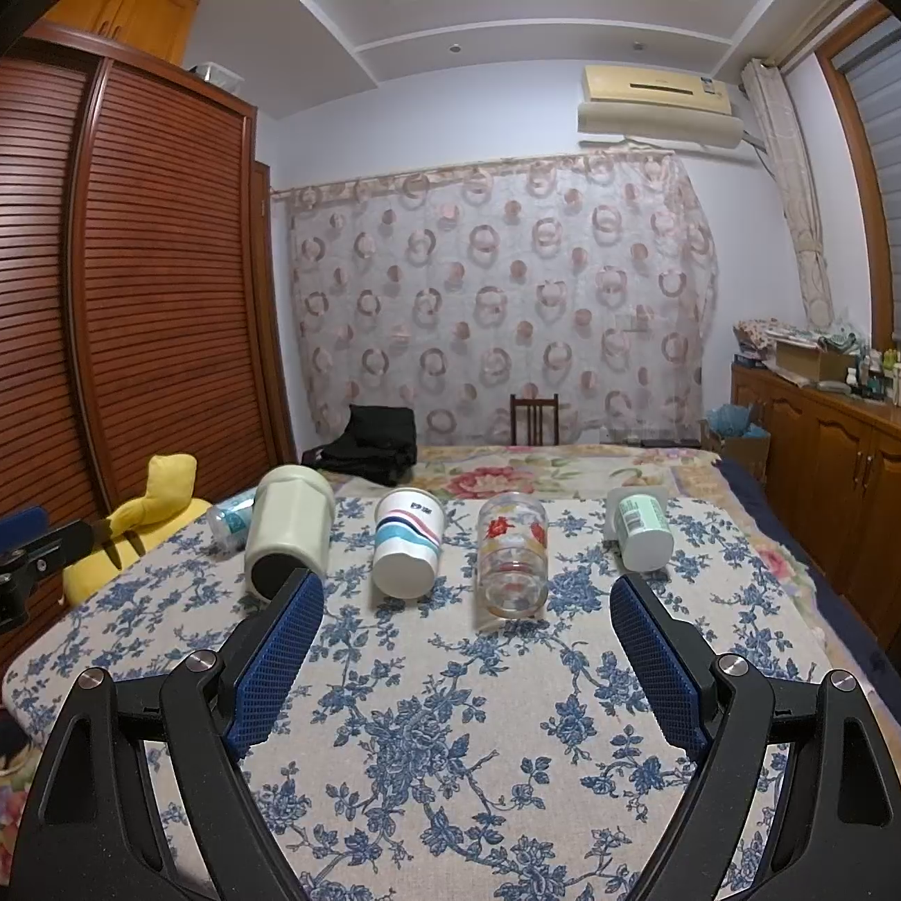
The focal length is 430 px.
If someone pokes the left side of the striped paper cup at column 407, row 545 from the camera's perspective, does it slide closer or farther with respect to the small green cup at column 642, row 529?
closer

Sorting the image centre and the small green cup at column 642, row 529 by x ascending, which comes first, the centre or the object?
the centre

